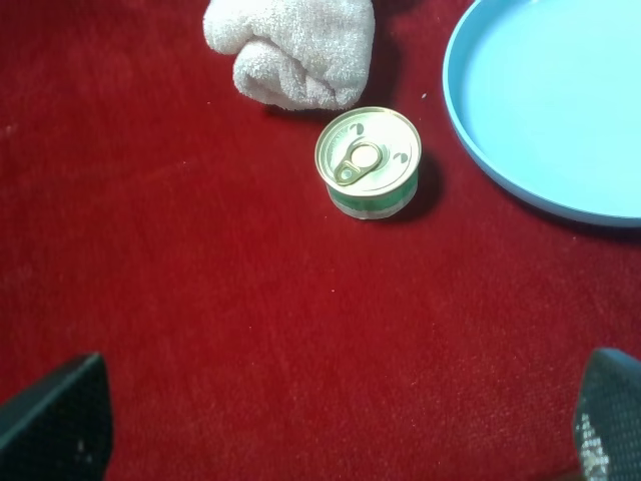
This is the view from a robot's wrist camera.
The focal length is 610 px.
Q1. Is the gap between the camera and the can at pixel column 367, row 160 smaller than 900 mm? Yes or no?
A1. yes

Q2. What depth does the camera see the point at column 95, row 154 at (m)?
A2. about 0.476 m

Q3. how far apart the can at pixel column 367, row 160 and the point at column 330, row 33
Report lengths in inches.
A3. about 3.2 in

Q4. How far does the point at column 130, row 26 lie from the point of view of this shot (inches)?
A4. about 21.0 in

